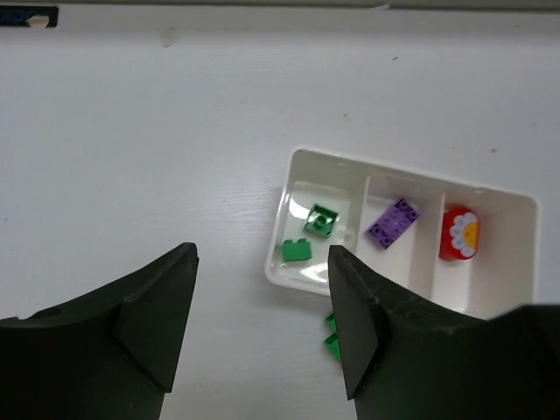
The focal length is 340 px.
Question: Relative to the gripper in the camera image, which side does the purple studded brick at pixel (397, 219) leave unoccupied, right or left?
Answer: left

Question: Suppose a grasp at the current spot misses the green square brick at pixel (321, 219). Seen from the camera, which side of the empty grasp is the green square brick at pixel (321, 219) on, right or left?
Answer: right

